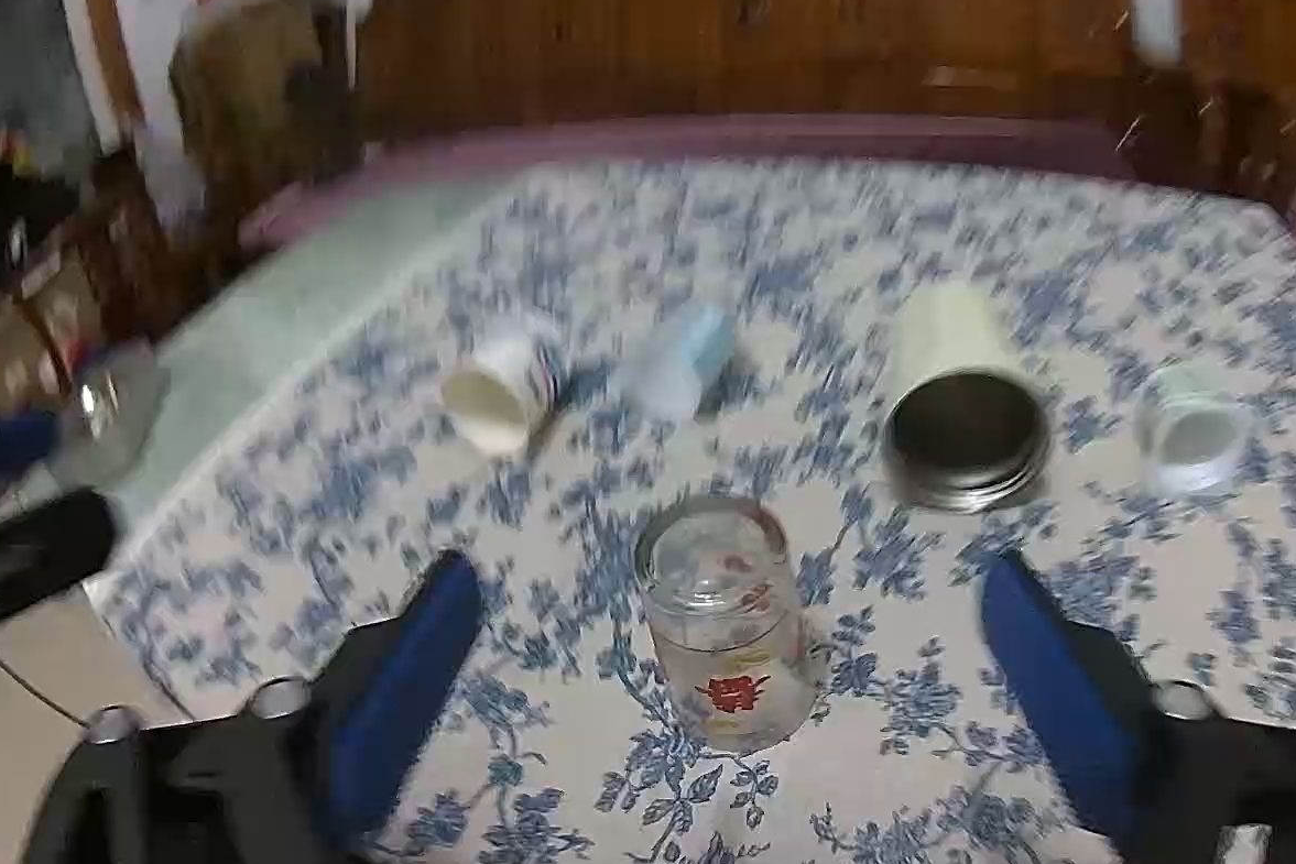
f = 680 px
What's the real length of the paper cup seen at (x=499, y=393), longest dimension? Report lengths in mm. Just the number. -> 100
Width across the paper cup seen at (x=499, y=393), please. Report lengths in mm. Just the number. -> 66
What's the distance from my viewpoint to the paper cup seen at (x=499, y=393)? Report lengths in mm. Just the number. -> 413
